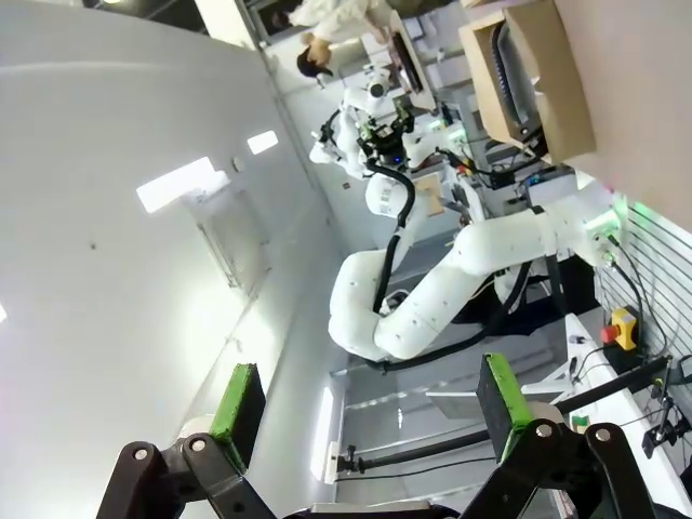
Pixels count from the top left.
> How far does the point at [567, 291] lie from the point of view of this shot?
213.7 cm.
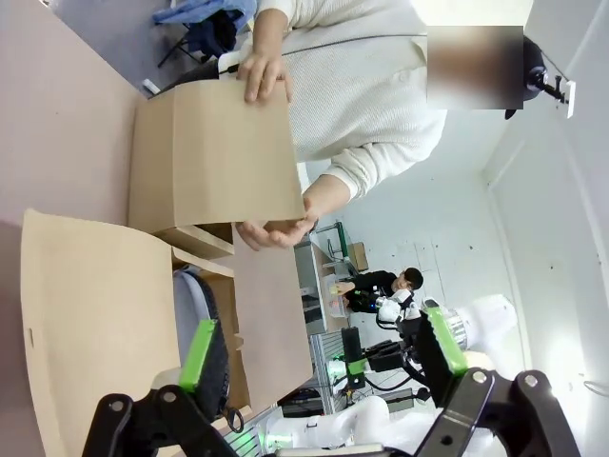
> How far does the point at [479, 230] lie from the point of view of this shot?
359.0 cm.
